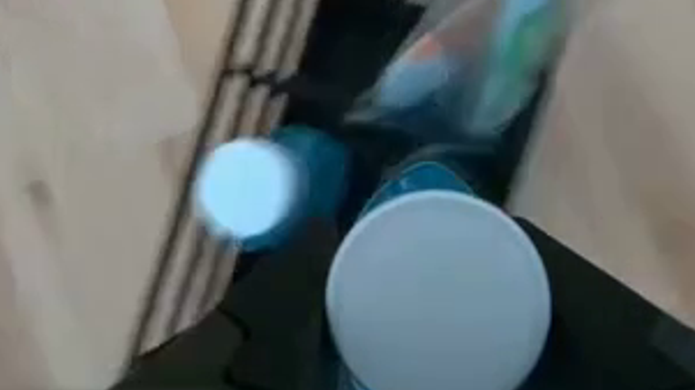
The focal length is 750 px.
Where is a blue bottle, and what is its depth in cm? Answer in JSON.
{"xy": [416, 324], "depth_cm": 7.6}
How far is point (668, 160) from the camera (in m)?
0.255
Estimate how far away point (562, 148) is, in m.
0.261
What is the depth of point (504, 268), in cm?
7.7
